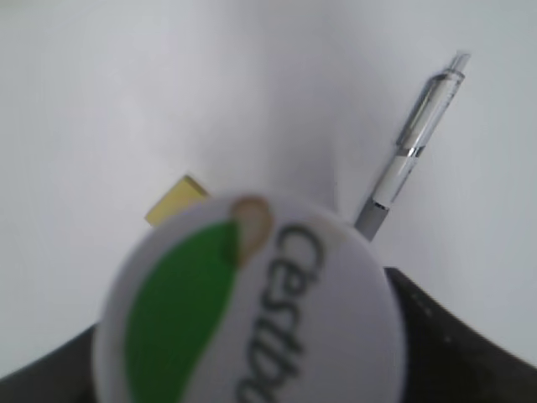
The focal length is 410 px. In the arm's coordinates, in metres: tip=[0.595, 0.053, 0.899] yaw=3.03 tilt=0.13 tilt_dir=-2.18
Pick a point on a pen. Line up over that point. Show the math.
Pen: at (440, 88)
Going straight down, the gripper lands at: (260, 192)
Offset right in the picture ~ 0.095 m
Offset up in the picture ~ 0.057 m
Picture right, in the arm's axes = (cos(yaw), sin(yaw)) = (cos(3.03), sin(3.03)) = (-0.994, 0.111)
Picture up, in the arm's axes = (-sin(yaw), cos(yaw)) = (-0.111, -0.994)
Move = offset right * picture right + offset up * picture up = 0.095 * (-0.994, 0.111) + 0.057 * (-0.111, -0.994) = (-0.101, -0.046) m
New position = tip + move = (0.595, 0.053) + (-0.101, -0.046) = (0.494, 0.007) m
Distance to move = sqrt((-0.101)**2 + (-0.046)**2) = 0.111 m
Lined up already (within 0.02 m)? 0.111 >= 0.02, so no
